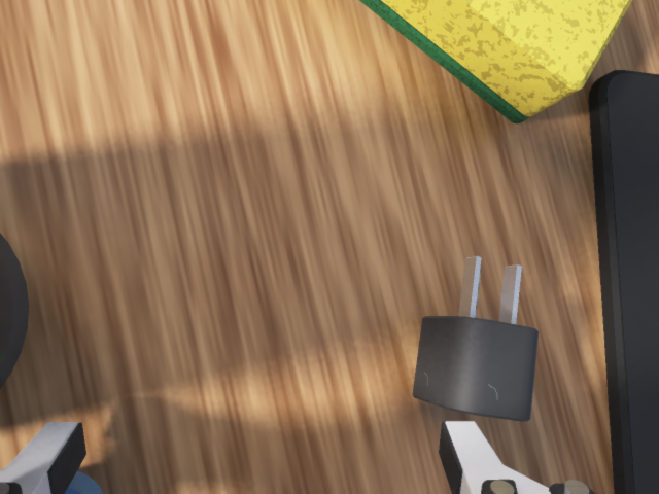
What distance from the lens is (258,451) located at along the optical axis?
6.15 inches

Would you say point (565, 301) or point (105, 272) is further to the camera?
point (565, 301)

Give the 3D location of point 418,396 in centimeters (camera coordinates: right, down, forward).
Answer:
(2.5, 4.3, 15.9)

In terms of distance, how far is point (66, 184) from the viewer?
0.15 meters

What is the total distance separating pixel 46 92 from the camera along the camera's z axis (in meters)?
0.15

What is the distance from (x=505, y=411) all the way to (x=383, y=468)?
0.04 metres

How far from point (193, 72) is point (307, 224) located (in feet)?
0.18

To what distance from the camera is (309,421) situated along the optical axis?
0.528ft

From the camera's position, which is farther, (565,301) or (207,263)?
(565,301)

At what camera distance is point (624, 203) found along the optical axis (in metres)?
0.19

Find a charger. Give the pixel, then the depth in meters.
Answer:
(479, 354), 0.141 meters

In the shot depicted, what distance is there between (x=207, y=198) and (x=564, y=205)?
120mm

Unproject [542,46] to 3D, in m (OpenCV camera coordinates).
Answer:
(0.060, -0.056, 0.158)

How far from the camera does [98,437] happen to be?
0.480 ft

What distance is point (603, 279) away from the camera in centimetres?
18.9

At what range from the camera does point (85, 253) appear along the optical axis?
0.15 meters

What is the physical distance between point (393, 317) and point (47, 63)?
122 millimetres
